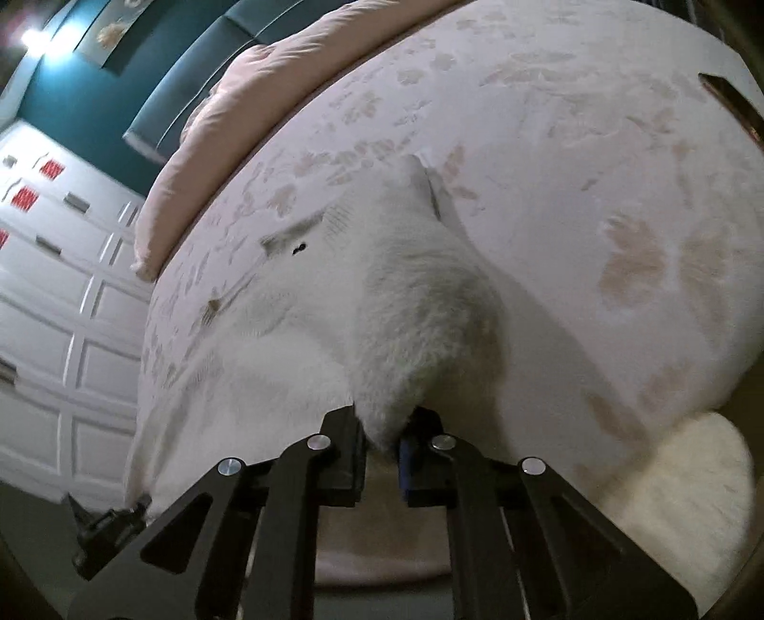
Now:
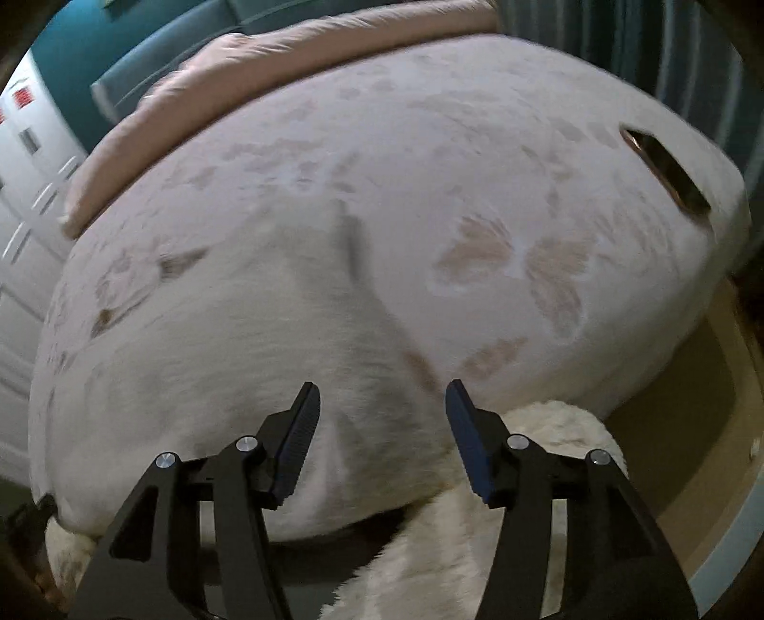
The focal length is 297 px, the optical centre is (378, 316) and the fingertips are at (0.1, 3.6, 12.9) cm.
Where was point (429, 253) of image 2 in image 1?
[592, 273]
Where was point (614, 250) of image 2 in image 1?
[744, 241]
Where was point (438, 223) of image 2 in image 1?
[587, 231]
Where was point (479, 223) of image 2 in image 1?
[626, 226]
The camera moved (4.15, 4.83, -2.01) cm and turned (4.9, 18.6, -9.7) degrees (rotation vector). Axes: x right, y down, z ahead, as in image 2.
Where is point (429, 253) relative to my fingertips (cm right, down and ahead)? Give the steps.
In image 1: (592, 273)
Lens distortion: noticeable, but triangulation still works here
Without the rotation = (592, 273) rotated by (-4.9, -18.6, 9.7) degrees = (471, 327)
Parallax in y = 327 - 253 = 74 px
Pixels from centre = 327 - 316 = 11 px
Depth = (focal length * move down - pixels from centre * move ahead) / parallax = (297 * 4.83 - 11 * (-2.01)) / 74 = (1434.51 - (-22.11)) / 74 = 1456.62 / 74 = 19.7 cm
Right of the camera = (x - centre x) * depth / focal length = (429 - 378) * 19.7 / 297 = 3.4 cm
Down from the camera = (y - centre y) * depth / focal length = (253 - 316) * 19.7 / 297 = -4.2 cm
From the fingertips = (right, down, depth) - fingertips = (3.4, -4.2, 19.7) - (0.1, 3.6, 12.9) = (3.3, -7.8, 6.8) cm
Between the fingers? no
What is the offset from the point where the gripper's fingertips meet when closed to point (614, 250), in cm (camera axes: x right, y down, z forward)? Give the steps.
In image 1: (744, 241)
Lens distortion: too large to triangulate
Estimated depth ~ 17.1 cm
Right of the camera ~ 18.2 cm
Down from the camera ~ -5.1 cm
From the fingertips = (right, down, depth) - fingertips = (18.2, -5.1, 17.1) - (0.1, 3.6, 12.9) = (18.1, -8.7, 4.2) cm
Between the fingers? no
